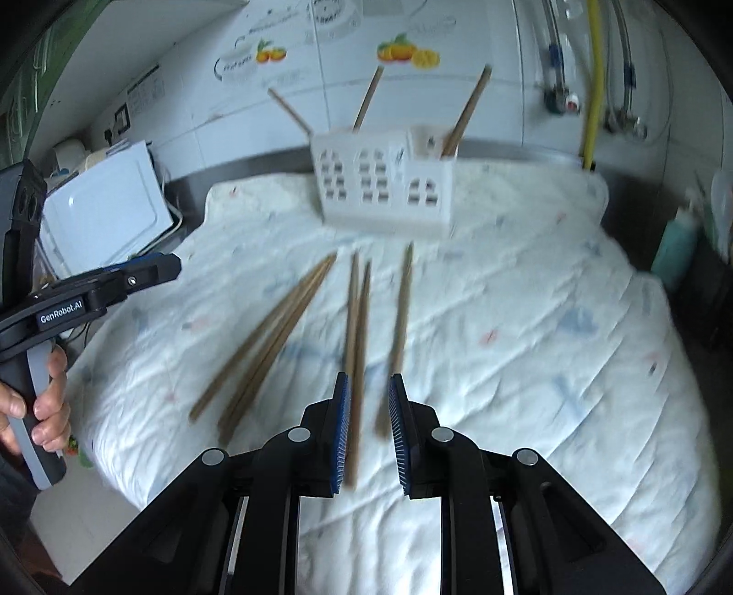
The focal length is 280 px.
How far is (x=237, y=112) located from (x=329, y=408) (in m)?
0.593

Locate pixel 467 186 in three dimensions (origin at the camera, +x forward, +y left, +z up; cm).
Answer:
(39.6, -16.2, 20.0)

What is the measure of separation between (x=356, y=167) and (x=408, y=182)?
0.069 m

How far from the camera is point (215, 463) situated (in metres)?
0.061

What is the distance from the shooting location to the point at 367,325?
0.789ft

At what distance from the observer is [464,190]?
0.403m

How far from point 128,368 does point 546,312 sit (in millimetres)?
441

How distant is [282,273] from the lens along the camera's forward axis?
1.057 ft

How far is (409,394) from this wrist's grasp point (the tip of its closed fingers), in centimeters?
6.9

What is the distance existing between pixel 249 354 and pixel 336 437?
18.2cm

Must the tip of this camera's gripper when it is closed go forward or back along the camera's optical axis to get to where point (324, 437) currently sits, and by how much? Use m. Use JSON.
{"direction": "back", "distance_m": 0.053}

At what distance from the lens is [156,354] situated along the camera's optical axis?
24.2 cm

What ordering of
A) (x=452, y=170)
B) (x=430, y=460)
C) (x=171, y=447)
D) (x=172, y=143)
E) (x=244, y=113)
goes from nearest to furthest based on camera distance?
(x=430, y=460) → (x=171, y=447) → (x=452, y=170) → (x=244, y=113) → (x=172, y=143)

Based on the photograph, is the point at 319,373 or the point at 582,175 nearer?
the point at 319,373

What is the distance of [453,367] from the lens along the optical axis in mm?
200

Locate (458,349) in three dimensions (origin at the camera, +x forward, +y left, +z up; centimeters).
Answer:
(21.2, -7.3, -2.9)

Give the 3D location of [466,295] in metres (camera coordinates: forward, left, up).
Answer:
(0.258, -0.096, 0.016)

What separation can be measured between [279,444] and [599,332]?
27.4cm

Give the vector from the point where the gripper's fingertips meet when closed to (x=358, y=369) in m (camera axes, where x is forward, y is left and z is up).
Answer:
(0.077, 0.006, -0.006)

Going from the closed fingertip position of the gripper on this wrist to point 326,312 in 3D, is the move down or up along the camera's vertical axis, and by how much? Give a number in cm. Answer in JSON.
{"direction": "up", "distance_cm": 3.6}

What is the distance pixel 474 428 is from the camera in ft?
0.529

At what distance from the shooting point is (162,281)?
0.152 meters

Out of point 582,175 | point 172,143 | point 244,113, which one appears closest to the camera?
point 582,175

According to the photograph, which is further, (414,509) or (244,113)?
(244,113)

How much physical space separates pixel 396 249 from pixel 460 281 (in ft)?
0.312

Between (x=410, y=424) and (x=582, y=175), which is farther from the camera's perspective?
(x=582, y=175)

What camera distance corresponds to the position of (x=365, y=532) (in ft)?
0.399
